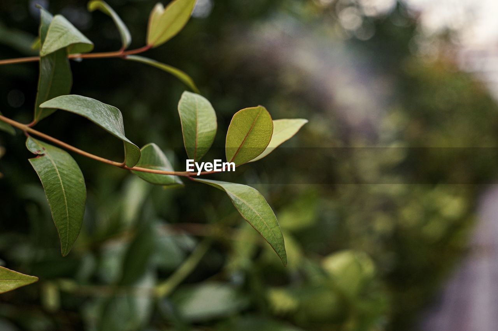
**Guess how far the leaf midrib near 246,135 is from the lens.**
about 33.4 centimeters

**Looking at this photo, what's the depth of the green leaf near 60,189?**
about 33.7 centimeters

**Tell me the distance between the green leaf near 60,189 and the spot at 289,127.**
about 14.1 centimeters

